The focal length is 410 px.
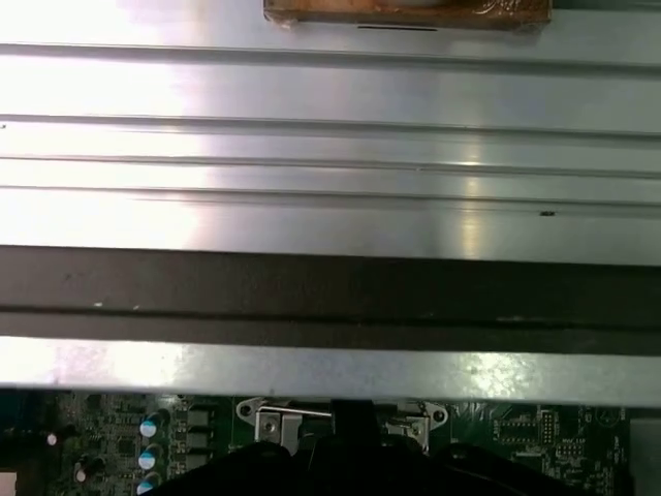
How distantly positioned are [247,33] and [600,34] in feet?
0.655

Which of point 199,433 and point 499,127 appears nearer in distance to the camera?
point 199,433

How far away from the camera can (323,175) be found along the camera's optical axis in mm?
234

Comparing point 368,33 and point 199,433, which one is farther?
point 368,33

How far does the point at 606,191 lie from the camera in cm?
23.4

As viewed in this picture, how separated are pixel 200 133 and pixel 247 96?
0.033 meters

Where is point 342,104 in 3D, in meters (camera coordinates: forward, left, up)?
(0.230, -0.008, 0.083)

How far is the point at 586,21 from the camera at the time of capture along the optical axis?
9.04 inches

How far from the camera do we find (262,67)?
0.229 metres

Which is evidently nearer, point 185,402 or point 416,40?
point 185,402

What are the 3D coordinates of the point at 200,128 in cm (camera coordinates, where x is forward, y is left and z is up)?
(23.0, 7.2, 7.0)

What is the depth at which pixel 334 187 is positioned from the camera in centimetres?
23.4

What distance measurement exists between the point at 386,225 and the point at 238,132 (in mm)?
99

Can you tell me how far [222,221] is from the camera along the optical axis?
0.233 meters

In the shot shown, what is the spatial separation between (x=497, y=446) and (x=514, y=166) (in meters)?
0.150

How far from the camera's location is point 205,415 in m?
0.194

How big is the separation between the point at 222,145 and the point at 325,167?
0.060 metres

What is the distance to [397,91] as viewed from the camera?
0.230 metres

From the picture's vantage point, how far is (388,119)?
0.231 metres

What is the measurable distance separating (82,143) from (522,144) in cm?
24.9

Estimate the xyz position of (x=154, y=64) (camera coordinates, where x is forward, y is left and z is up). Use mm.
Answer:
(228, 98, 105)
